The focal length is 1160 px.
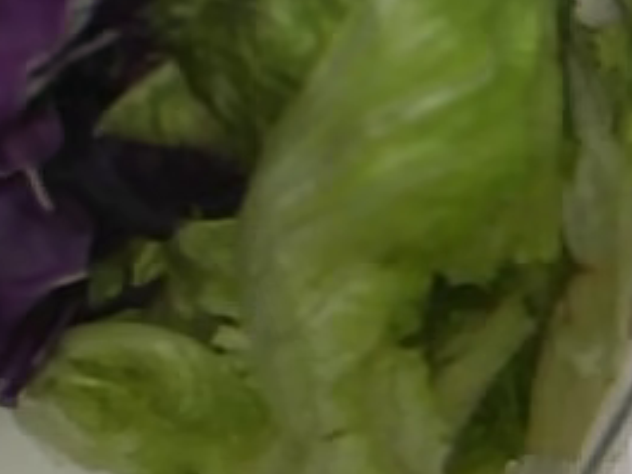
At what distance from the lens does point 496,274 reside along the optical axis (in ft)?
0.613

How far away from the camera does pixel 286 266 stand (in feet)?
0.589

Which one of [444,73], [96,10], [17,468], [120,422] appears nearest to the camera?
[444,73]

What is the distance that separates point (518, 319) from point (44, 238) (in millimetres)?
80

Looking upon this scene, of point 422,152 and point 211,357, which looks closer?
point 422,152

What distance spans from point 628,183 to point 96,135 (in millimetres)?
90

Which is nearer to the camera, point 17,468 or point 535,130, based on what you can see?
point 535,130

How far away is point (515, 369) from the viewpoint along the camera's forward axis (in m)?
0.192

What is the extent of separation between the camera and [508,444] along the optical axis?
7.96 inches

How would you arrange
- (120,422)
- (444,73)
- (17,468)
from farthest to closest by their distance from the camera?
1. (17,468)
2. (120,422)
3. (444,73)

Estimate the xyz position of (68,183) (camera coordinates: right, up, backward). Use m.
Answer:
(-0.041, 0.009, -0.207)

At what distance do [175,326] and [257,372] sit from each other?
2.0 cm

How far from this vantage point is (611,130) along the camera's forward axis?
0.193m

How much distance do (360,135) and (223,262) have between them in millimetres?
43

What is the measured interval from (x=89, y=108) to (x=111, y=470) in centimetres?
6.3

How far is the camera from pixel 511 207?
0.175m

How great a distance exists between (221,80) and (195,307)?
38 millimetres

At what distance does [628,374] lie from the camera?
175 mm

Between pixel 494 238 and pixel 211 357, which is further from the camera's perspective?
pixel 211 357

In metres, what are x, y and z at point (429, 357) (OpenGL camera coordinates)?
(0.019, -0.020, -0.194)

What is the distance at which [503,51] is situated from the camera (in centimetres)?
16.7

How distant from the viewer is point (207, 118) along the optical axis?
7.96 inches

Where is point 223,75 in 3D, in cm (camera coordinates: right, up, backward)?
(-1.5, 2.7, -19.8)
